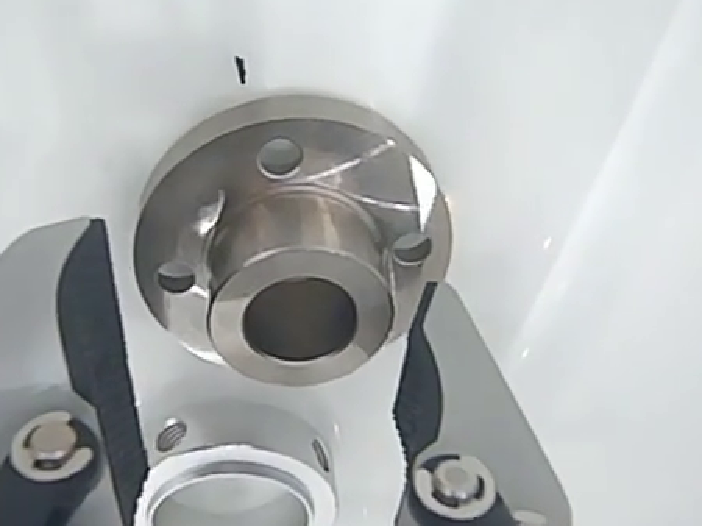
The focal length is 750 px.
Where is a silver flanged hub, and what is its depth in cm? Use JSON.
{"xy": [294, 247], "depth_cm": 11.6}
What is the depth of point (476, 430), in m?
0.100
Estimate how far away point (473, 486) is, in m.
0.090
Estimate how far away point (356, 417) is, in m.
0.171
